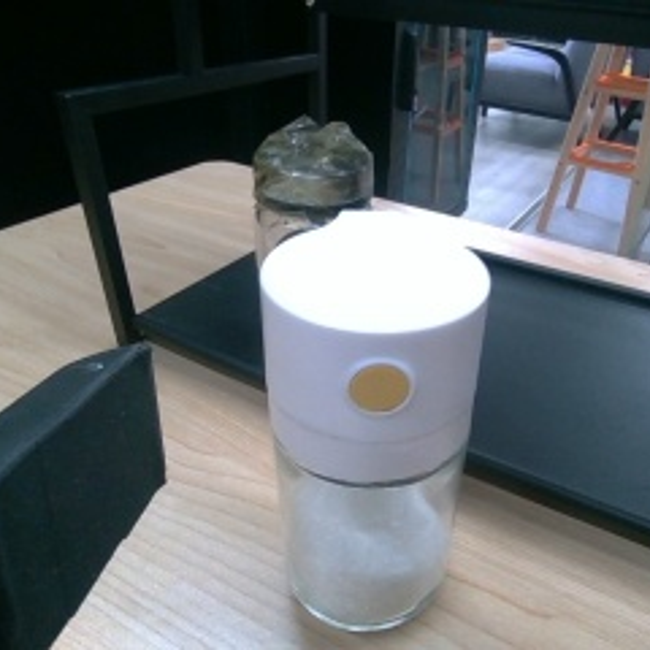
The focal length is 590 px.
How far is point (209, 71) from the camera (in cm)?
33.3
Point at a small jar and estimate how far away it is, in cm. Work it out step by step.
Position in the image: (310, 158)
Edge pixels: (259, 201), (365, 146)
Size in the image = √((365 − 259)² + (201 − 146)²) = 119 px
True size ≈ 5.7 cm
Distance from the camera = focal length × true size / size in the image = 590 × 5.7 / 119 = 28.3 cm
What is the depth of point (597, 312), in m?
0.37
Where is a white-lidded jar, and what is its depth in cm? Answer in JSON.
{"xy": [375, 293], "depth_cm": 14.0}
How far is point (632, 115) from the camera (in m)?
3.21
